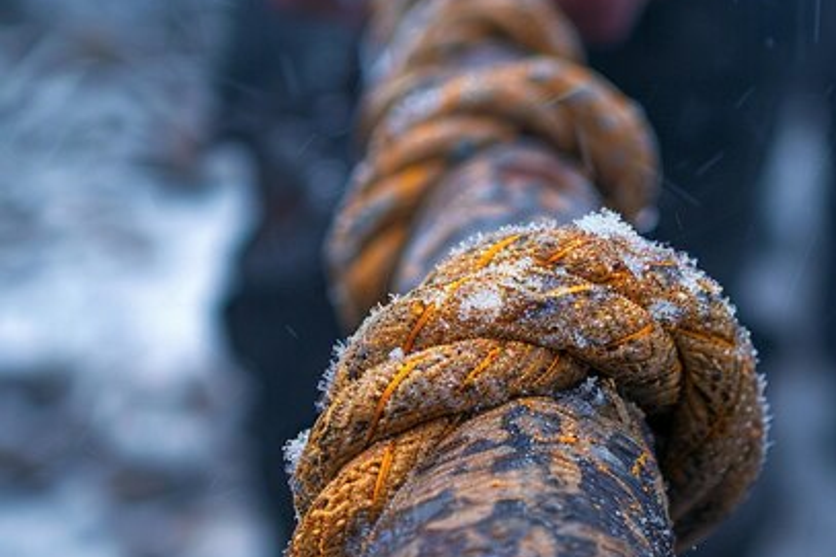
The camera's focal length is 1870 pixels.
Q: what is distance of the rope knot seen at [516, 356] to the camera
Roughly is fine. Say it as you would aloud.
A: forty centimetres
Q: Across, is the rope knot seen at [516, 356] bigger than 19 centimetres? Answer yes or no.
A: no
